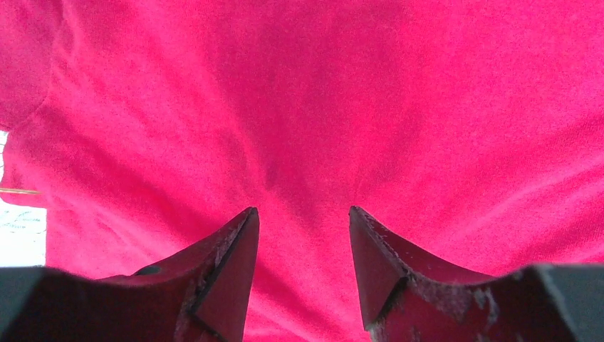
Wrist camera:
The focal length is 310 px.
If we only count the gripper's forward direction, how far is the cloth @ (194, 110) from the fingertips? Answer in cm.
Close to 3 cm.
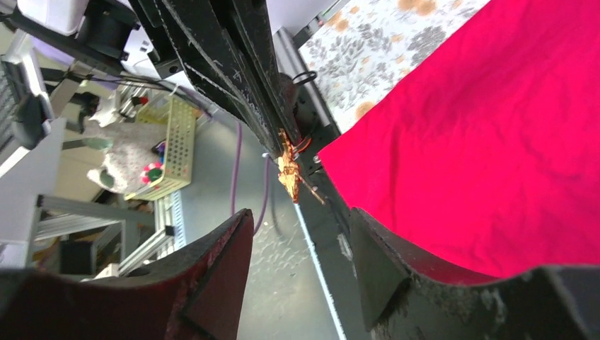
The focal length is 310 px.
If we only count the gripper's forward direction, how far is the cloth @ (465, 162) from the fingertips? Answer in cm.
Close to 19 cm.
